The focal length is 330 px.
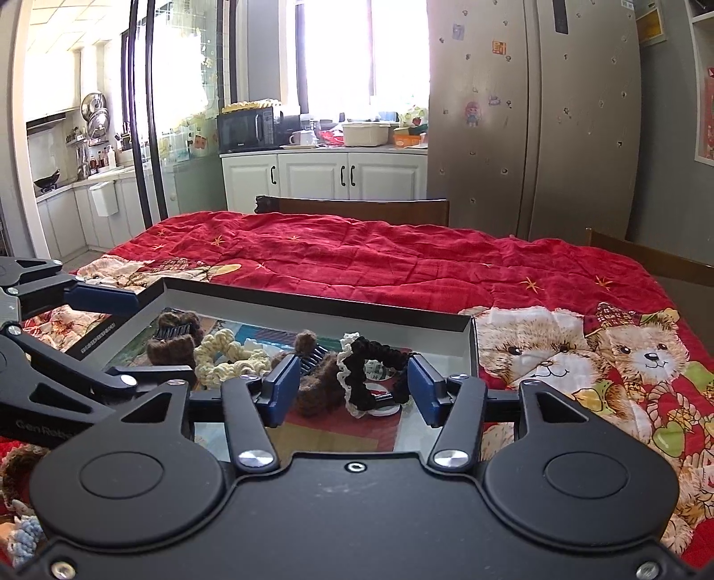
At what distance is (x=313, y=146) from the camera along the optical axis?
5.869 feet

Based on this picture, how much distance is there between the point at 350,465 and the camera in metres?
0.055

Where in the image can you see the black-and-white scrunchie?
(370, 372)

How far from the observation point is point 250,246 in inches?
19.38

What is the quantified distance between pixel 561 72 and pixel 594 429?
4.542 feet

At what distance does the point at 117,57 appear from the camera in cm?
235.9

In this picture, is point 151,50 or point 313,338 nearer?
point 313,338

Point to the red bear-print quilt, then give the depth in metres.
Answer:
(401, 263), 0.419 metres

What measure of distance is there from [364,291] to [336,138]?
1723mm

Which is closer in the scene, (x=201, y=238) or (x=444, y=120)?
(x=201, y=238)

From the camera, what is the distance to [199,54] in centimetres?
172.3

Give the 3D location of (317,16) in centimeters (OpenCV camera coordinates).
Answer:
(-26.8, -187.5, 179.1)

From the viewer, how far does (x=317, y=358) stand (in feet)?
0.728

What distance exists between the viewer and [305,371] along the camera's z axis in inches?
8.33

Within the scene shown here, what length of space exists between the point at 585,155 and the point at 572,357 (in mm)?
1172

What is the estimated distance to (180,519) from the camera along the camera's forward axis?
0.036 m

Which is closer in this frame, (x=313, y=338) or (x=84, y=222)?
(x=313, y=338)

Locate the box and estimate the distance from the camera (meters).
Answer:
(312, 304), 0.286 meters

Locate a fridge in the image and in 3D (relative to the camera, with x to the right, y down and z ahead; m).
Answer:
(535,133), at (0.691, -0.566, 1.047)

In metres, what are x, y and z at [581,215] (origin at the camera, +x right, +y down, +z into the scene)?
(0.916, -0.266, 1.101)

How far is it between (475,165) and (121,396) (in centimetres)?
132.3
